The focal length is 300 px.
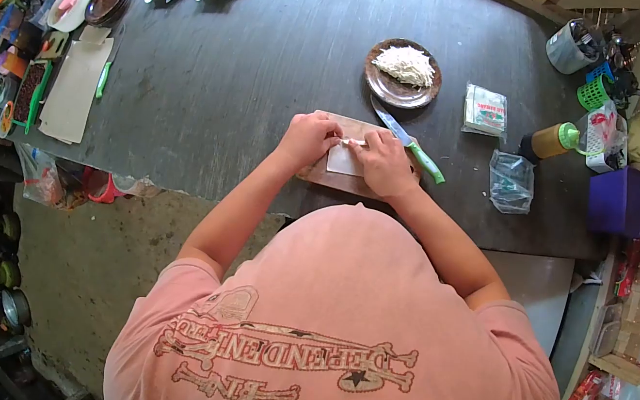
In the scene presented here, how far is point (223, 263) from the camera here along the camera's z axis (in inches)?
19.38

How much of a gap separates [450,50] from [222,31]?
0.624 metres

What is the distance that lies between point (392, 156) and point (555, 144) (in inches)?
16.00

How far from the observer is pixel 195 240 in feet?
1.501

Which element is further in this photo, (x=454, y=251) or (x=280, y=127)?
(x=280, y=127)

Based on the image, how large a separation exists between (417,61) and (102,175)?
1.686 meters

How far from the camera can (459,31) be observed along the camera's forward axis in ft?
2.211

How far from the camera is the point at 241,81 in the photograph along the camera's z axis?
26.31 inches

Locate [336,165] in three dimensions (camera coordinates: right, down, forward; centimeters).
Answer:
(3.5, -7.4, 64.1)

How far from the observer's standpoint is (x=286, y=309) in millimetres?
266

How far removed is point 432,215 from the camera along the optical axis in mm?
508

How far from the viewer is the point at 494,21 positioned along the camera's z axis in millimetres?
674

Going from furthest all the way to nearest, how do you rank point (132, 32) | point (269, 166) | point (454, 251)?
point (132, 32)
point (269, 166)
point (454, 251)

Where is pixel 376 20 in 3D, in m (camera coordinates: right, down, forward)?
(0.144, -0.474, 0.672)

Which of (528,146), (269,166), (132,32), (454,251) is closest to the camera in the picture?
(454,251)

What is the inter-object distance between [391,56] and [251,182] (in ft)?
1.482

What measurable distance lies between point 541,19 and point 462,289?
958mm

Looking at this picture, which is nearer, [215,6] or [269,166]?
[269,166]

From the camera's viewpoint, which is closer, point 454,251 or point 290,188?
point 454,251

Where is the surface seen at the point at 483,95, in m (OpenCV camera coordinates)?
(0.402, -0.253, 0.623)

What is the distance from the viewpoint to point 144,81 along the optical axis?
684mm

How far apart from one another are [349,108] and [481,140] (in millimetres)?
343

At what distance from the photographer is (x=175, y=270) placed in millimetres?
385
